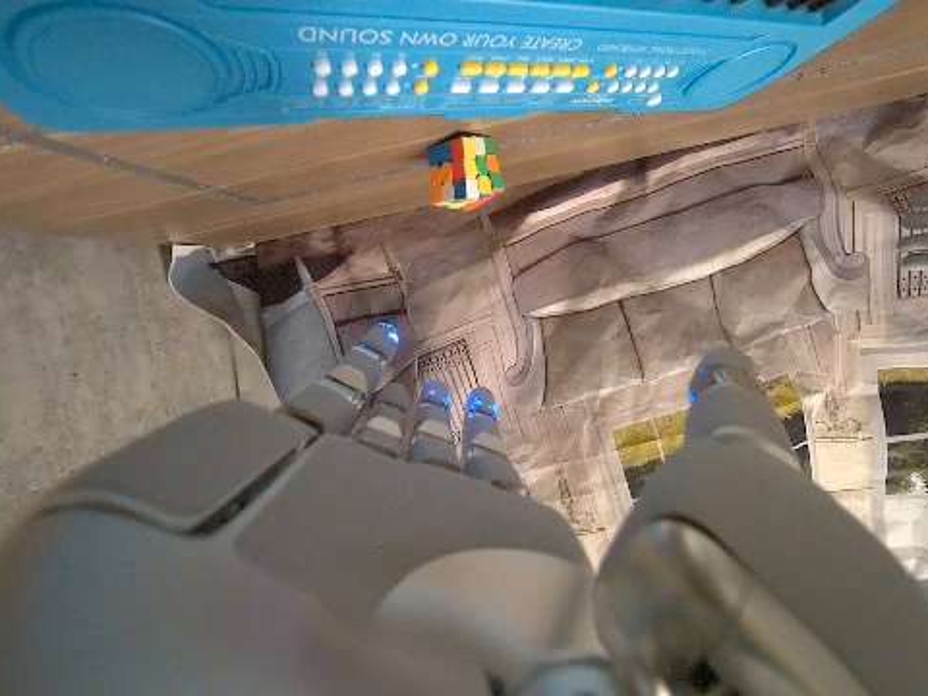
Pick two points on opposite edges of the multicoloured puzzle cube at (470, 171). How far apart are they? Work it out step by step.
True span ≈ 7.3 cm
Opposite edges: (432, 180), (498, 165)
Apparent span = √((498 − 432)² + (180 − 165)²) = 68 px
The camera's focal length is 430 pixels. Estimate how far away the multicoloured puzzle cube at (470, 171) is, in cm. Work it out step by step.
Distance from the camera = focal length × true span ÷ apparent span = 430 × 7.3 ÷ 68 = 46.2 cm
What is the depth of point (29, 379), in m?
0.47
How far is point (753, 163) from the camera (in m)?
0.76
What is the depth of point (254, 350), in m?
0.77
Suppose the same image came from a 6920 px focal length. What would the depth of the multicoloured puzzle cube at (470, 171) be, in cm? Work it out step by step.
Distance from the camera = focal length × true span ÷ apparent span = 6920 × 7.3 ÷ 68 = 742.9 cm
